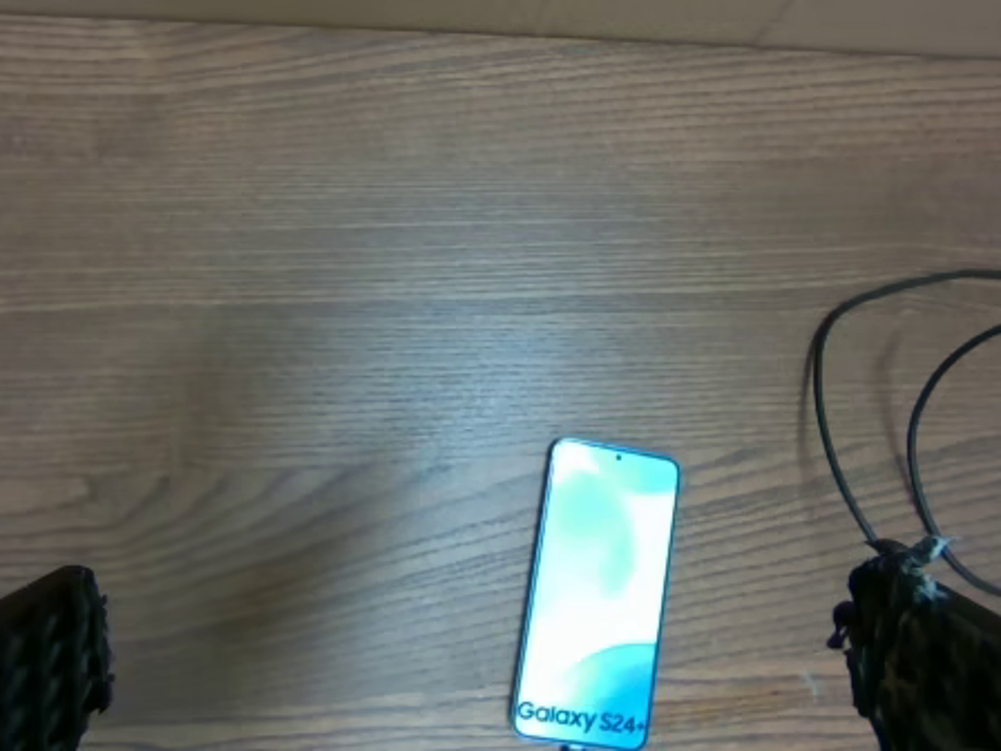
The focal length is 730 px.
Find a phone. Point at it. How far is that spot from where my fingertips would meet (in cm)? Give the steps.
Where the fingertips would meet: at (450, 607), depth ~ 9.5 cm
Phone: at (582, 705), depth ~ 38.2 cm
Forward = object depth - fingertip depth = 38.2 - 9.5 = 28.7 cm
Right of the fingertips ~ 6.7 cm
Down from the fingertips ~ 15.4 cm
Total distance = sqrt(forward**2 + right**2 + down**2) = sqrt(28.7**2 + 6.7**2 + 15.4**2) = 33.3 cm
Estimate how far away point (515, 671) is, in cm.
38.5
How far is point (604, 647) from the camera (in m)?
0.389
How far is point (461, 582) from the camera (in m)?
0.389
